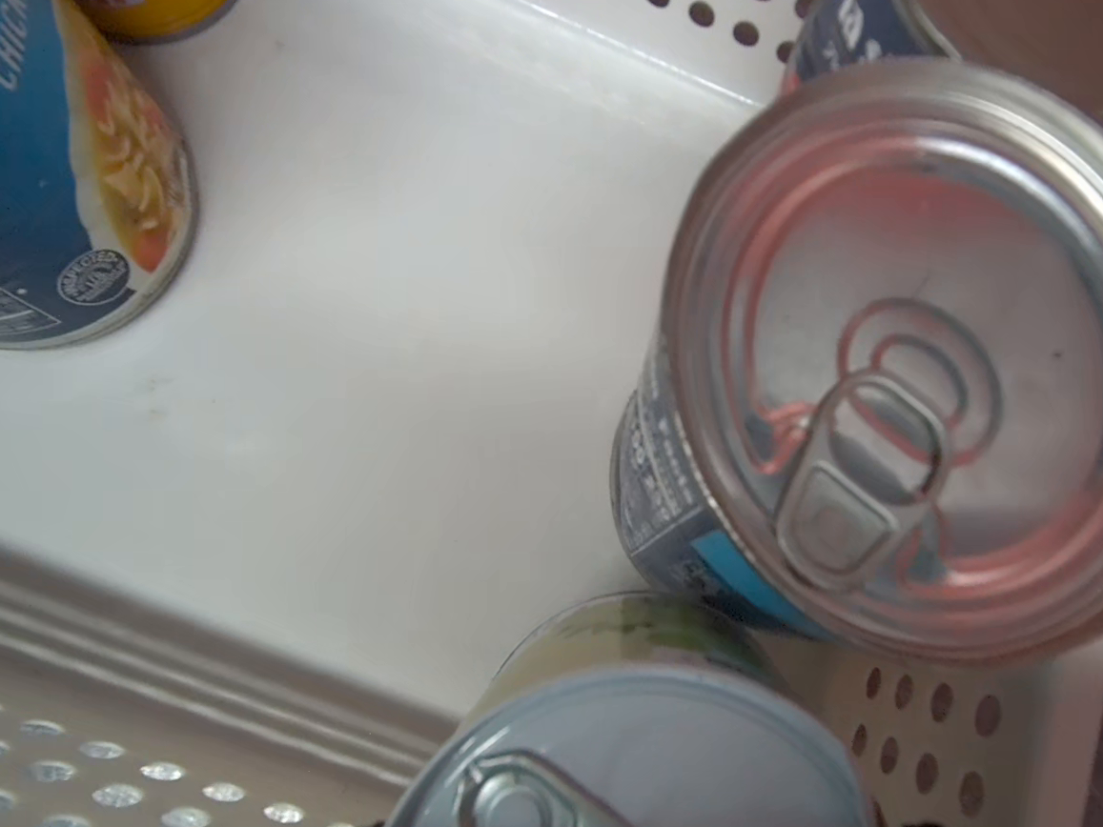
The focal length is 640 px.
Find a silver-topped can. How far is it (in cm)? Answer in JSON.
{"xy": [915, 444], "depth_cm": 9.5}
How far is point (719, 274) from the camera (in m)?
0.09
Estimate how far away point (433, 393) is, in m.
0.19
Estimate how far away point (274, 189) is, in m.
0.19
